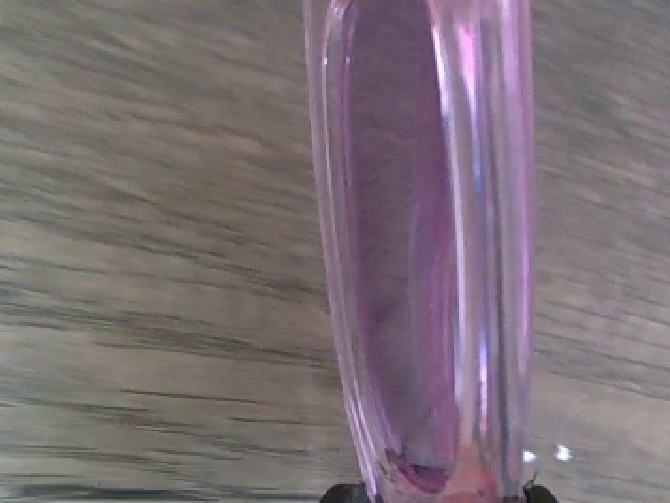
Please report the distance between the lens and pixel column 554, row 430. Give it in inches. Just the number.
5.2
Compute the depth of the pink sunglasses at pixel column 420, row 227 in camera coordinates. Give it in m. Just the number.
0.100
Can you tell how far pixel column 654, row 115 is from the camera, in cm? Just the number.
12.9
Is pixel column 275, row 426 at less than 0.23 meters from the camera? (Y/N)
Y
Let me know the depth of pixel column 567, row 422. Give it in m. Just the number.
0.133
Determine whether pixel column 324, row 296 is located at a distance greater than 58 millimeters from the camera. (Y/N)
Y
